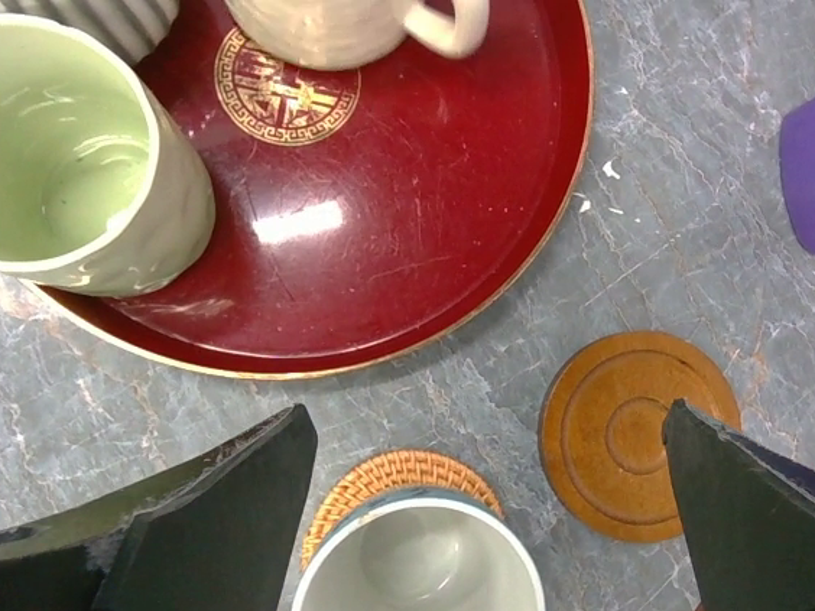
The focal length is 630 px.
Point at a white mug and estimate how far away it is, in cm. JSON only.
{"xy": [414, 607], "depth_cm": 29.7}
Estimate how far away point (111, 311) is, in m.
0.285
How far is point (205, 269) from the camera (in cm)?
29.8
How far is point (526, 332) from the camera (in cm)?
32.7
